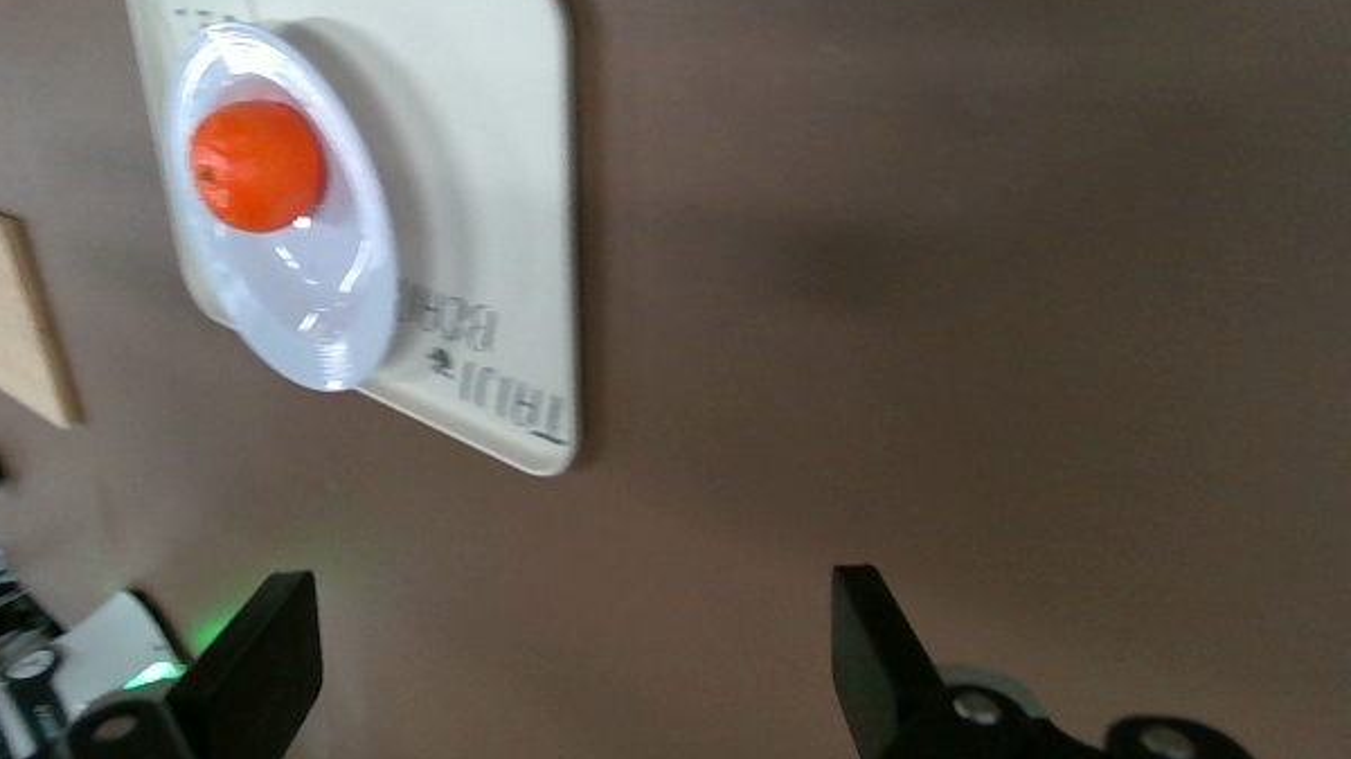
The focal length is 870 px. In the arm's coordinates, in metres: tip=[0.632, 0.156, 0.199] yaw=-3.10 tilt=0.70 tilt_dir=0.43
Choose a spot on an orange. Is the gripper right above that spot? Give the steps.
Orange: at (257, 158)
Going straight down, the gripper lands at: (943, 268)
Error right in the image ≈ -0.357 m
Error up in the image ≈ 0.000 m
Image right, in the arm's axes = (cos(yaw), sin(yaw)) = (cos(-3.10), sin(-3.10)) = (-0.999, -0.042)
Image up, in the arm's axes = (-sin(yaw), cos(yaw)) = (0.042, -0.999)
Move = error right * image right + error up * image up = -0.357 * (-0.999, -0.042) + 0.000 * (0.042, -0.999) = (0.357, 0.015) m
New position = tip + move = (0.632, 0.156) + (0.357, 0.015) = (0.989, 0.171) m
Length of the move = sqrt(0.357^2 + 0.015^2) = 0.357 m
Lined up (within 0.02 m)? 0.357 >= 0.02, so no
